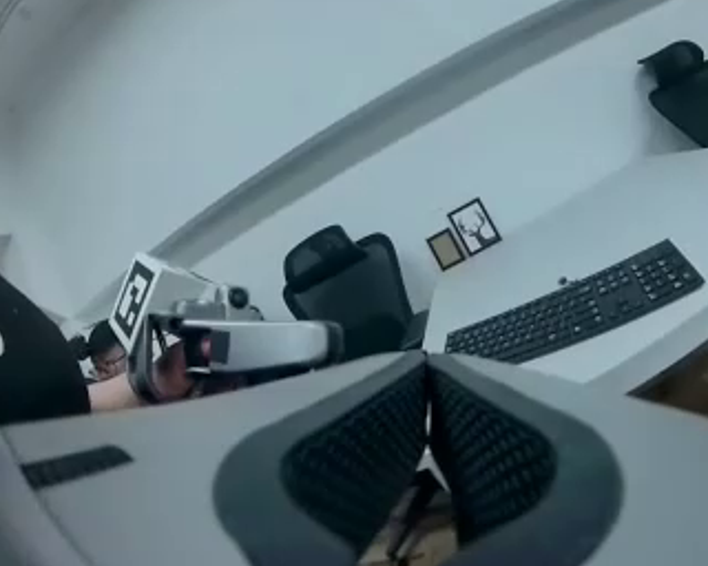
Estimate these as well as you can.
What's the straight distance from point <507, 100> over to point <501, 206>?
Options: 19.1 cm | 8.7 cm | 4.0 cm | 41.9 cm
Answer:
41.9 cm
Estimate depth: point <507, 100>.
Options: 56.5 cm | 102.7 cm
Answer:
102.7 cm
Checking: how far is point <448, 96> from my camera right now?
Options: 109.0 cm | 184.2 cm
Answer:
109.0 cm
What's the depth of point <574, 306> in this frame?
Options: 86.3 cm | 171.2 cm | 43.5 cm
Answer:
43.5 cm
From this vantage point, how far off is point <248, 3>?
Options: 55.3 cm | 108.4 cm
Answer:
108.4 cm
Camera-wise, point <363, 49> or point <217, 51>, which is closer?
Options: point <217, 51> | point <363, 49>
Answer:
point <363, 49>
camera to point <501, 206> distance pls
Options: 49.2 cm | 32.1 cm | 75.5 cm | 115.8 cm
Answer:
115.8 cm
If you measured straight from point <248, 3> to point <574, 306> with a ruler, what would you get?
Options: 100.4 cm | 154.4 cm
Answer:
154.4 cm
